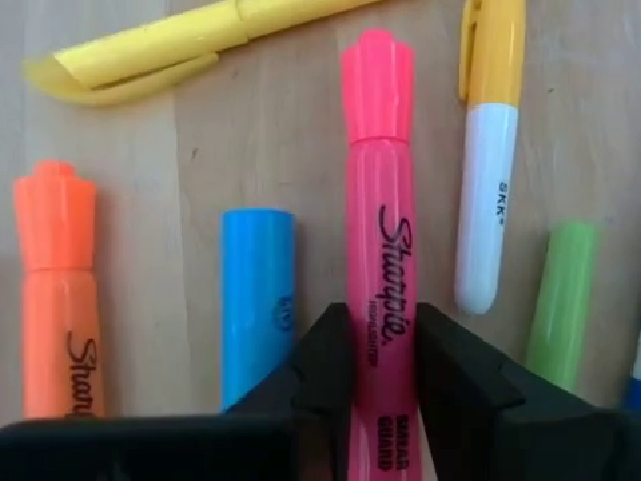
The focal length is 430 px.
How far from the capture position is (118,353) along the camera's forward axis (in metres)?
0.118

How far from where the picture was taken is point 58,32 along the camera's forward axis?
0.427 feet

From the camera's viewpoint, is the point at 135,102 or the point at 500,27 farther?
the point at 135,102

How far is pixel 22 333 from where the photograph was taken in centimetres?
12.3

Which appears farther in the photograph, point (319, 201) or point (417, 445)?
point (319, 201)

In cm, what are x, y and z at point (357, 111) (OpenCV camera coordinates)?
(0.8, -2.9, 9.8)

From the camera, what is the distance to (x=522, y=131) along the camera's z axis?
0.109m

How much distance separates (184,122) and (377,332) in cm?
7.8

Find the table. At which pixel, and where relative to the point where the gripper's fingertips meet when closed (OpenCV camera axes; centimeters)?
[266,108], offset (-2.9, -5.6, 1.0)

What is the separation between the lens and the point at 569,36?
4.31 inches

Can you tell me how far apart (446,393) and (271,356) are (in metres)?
0.041

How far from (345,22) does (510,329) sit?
0.092 m

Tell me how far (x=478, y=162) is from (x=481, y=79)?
0.068ft

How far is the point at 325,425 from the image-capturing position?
0.053 m

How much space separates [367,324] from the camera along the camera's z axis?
0.304 ft

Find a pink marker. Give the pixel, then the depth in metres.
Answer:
(381,201), 0.094 metres

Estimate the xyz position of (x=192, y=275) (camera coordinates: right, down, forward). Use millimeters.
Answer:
(-34, 10, 117)

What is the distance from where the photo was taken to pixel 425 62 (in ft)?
0.374

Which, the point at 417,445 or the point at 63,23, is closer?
the point at 417,445
